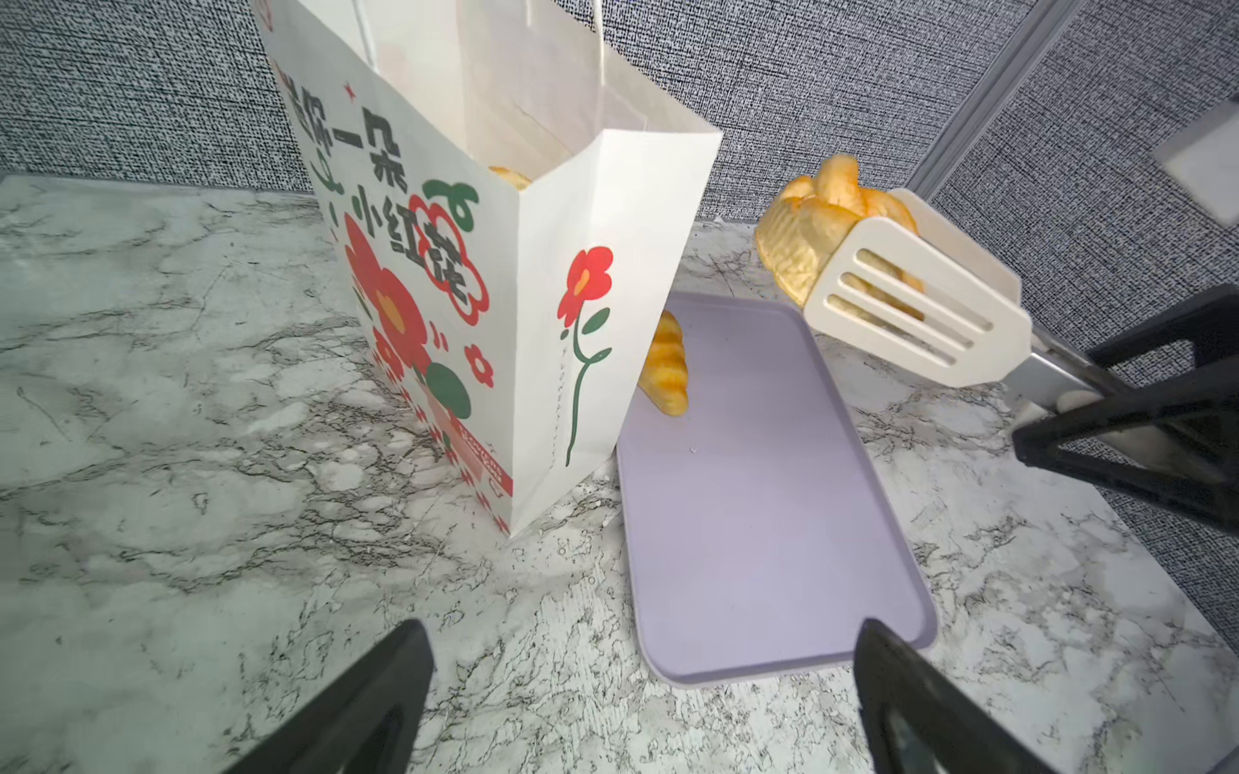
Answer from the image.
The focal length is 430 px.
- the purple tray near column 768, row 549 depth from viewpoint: 0.376 metres
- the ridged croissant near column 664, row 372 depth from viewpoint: 0.419 metres
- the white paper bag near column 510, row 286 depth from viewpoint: 0.154 metres
